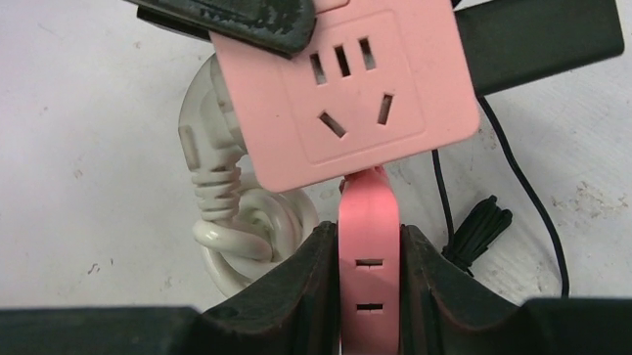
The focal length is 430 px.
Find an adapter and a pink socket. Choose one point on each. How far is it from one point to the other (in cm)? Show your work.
Adapter: pixel (344, 109), depth ≈ 10.7 cm
Pink socket: pixel (370, 219), depth ≈ 11.4 cm
Gap across the image ≈ 2.9 cm
Depth gap = 11.4 - 10.7 = 0.7 cm
Distance = √(gap across the image² + depth gap²) = √(2.9² + 0.7²) = 3.0 cm
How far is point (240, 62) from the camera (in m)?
0.104
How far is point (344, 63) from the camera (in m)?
0.106
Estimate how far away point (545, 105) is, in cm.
25.5
